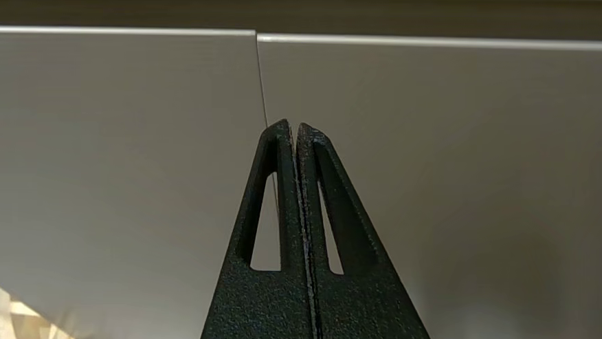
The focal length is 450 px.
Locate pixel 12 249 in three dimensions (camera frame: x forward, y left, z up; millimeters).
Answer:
(586, 402, -111)

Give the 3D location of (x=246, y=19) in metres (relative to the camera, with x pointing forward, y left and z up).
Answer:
(0.263, 0.033, 0.090)

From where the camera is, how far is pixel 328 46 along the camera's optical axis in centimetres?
26.8

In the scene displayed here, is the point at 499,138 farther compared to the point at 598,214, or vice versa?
the point at 598,214

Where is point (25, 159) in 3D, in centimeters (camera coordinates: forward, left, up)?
(39.9, 26.3, 0.9)

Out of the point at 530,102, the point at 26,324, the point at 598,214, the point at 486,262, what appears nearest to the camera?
the point at 530,102

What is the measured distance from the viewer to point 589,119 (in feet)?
0.971

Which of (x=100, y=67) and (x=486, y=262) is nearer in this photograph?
(x=100, y=67)

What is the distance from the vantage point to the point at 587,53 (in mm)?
258

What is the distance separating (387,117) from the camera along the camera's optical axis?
0.309 metres

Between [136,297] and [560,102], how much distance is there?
62.0 cm

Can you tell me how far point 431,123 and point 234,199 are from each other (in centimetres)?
19.3

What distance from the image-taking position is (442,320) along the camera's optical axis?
60.0 centimetres

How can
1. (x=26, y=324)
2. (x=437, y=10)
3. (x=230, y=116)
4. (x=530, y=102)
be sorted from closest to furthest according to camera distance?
(x=437, y=10)
(x=530, y=102)
(x=230, y=116)
(x=26, y=324)

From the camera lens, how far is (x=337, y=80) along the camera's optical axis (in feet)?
0.945

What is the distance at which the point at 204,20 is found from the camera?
26.6 centimetres

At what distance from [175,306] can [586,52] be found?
62.7cm

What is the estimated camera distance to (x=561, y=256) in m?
0.436

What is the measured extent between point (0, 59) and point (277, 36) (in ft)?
0.673

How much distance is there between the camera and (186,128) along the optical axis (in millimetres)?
341

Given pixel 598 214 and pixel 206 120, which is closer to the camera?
pixel 206 120

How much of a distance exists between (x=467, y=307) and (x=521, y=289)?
0.255 feet

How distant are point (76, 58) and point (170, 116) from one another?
77 mm
